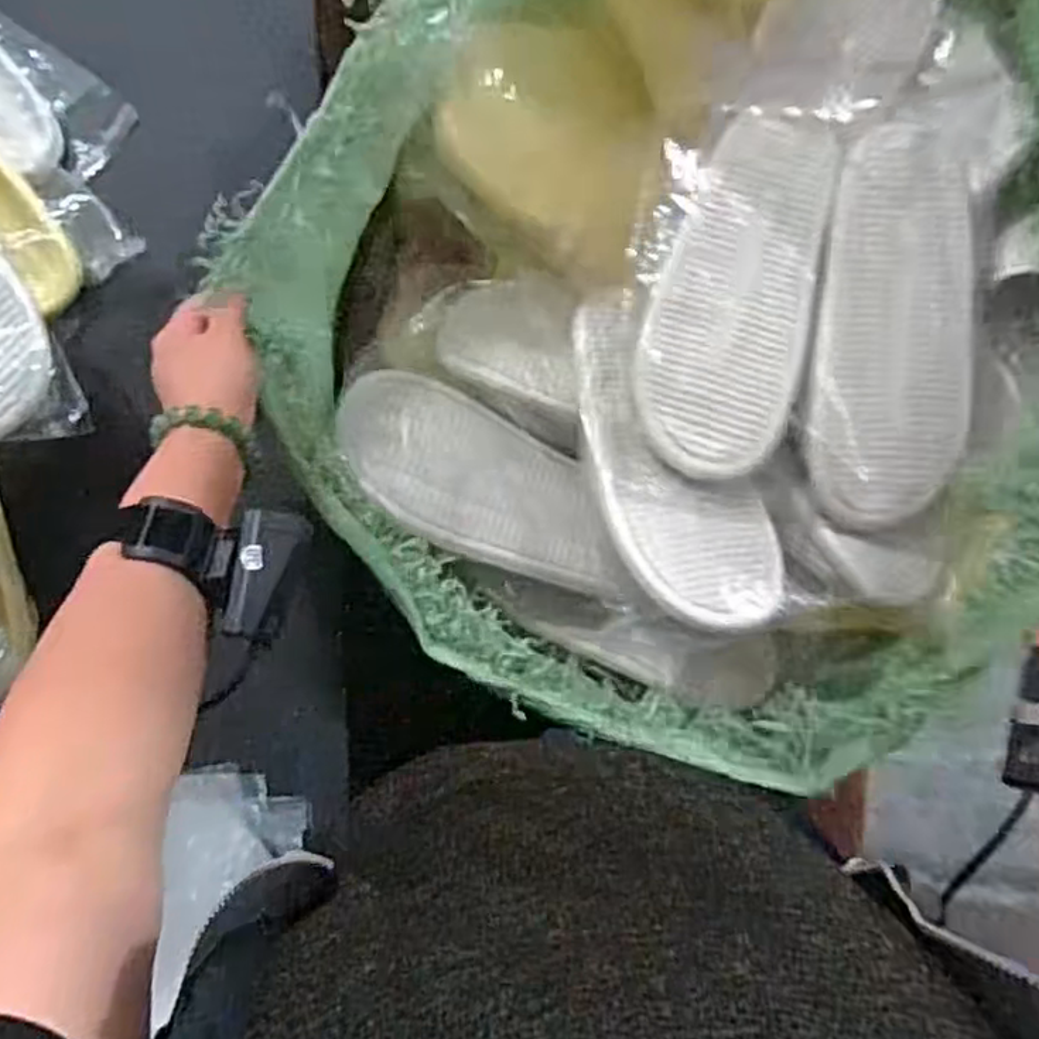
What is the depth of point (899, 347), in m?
0.562
